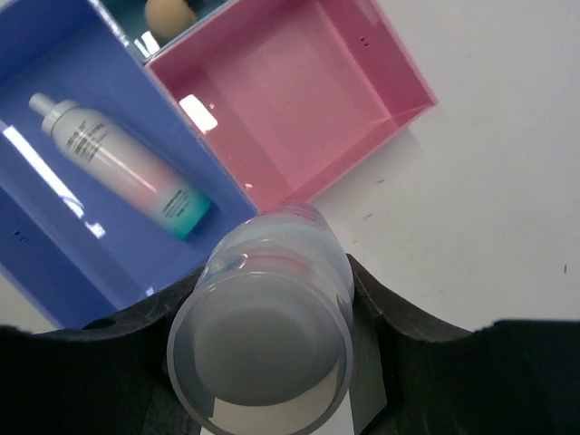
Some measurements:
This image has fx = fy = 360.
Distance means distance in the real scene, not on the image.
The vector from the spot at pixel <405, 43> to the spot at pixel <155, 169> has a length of 26.3 cm.
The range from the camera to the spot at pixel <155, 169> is 28.1 cm.
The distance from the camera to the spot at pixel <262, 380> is 7.3 cm.
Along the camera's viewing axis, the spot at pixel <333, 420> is 38.7 cm out.
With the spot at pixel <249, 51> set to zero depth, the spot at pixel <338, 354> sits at -24.2 cm.
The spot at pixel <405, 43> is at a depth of 34.6 cm.
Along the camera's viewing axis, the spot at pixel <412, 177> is 36.5 cm out.
